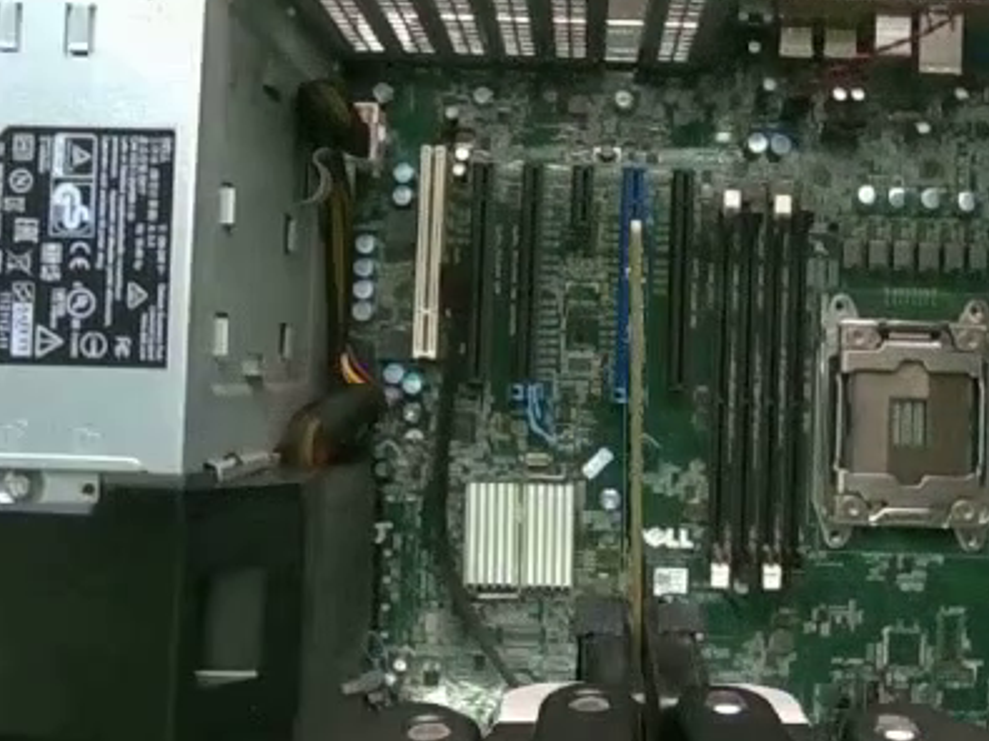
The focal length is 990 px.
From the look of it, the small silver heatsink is 0.397 metres from the camera.
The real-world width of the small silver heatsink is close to 0.044 metres.
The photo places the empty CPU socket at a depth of 0.403 metres.
